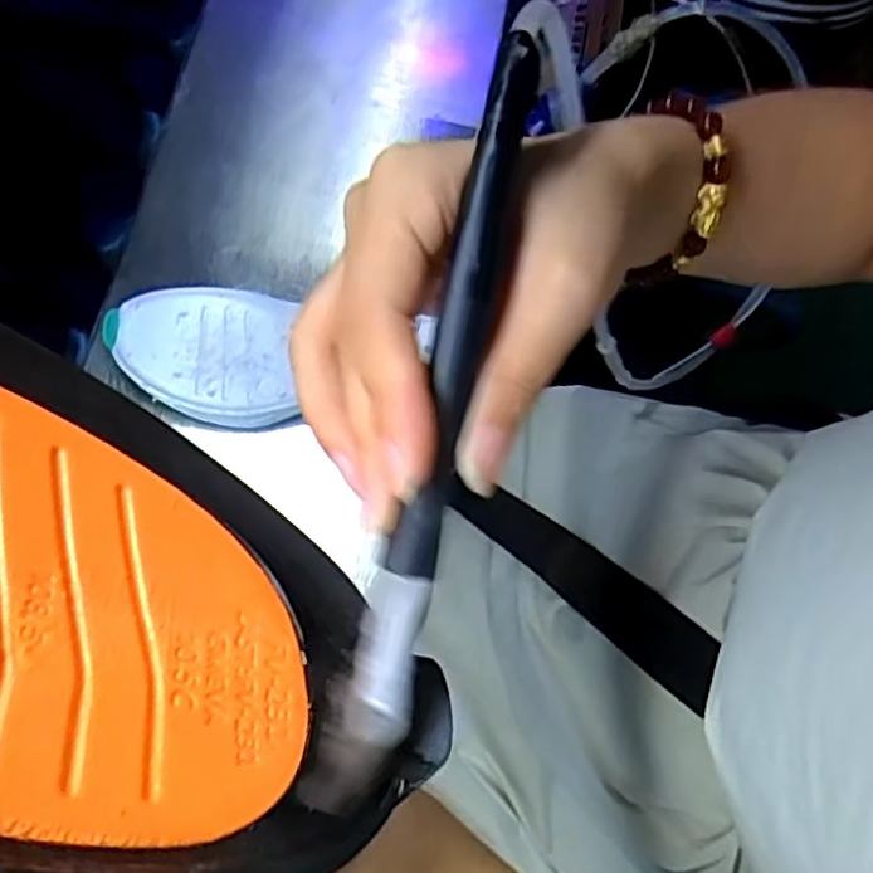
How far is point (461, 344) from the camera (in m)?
0.17
